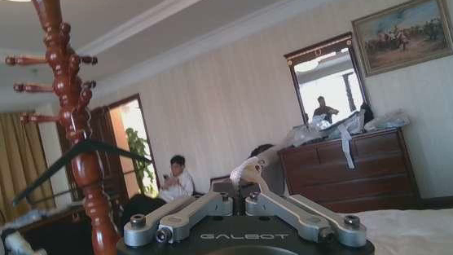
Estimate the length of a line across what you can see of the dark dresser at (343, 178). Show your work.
Physical size ≈ 112.9 cm
Opposite edges: (289, 188), (411, 167)
Apparent size = √((411 - 289)² + (188 - 167)²) = 124 px
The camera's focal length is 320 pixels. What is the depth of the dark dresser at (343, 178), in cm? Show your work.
Distance from the camera = focal length · physical size / apparent size = 320 · 112.9 / 124 = 291.4 cm
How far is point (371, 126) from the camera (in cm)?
295.4
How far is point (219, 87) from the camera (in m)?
4.210
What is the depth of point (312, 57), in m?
3.542
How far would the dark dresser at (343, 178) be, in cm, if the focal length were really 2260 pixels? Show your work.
Distance from the camera = focal length · physical size / apparent size = 2260 · 112.9 / 124 = 2057.7 cm
